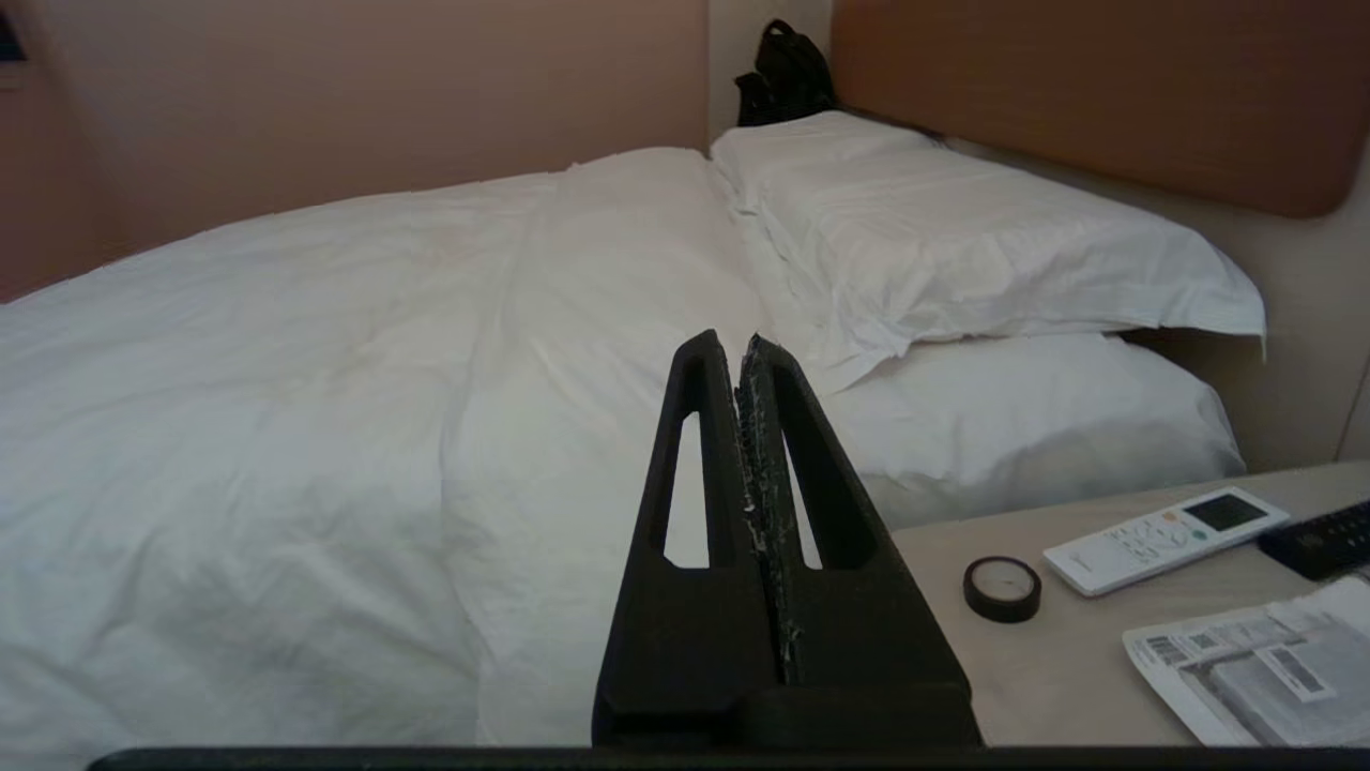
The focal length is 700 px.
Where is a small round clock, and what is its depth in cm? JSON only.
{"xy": [1002, 588], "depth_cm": 53.3}
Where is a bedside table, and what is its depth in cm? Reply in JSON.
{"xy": [1069, 664], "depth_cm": 47.7}
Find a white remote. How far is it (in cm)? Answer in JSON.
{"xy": [1163, 539], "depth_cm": 54.2}
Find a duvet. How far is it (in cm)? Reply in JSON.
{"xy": [320, 352], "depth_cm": 90.2}
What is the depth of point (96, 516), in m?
0.68
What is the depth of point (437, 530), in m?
0.63
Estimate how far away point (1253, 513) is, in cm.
55.7
